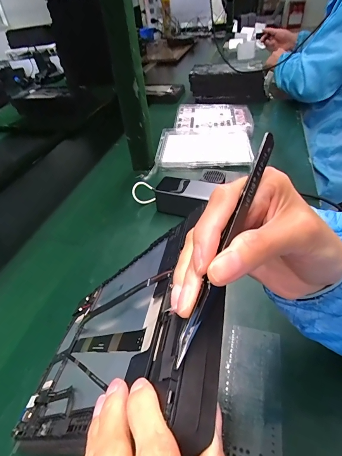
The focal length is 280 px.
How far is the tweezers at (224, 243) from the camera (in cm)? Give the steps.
Edges: (273, 136), (175, 363)
Physical size across the view ≈ 11.8 cm
Size in the image = √((273 - 175)² + (363 - 136)²) = 247 px
Depth = focal length × physical size / size in the image = 280 × 11.8 / 247 = 13.4 cm
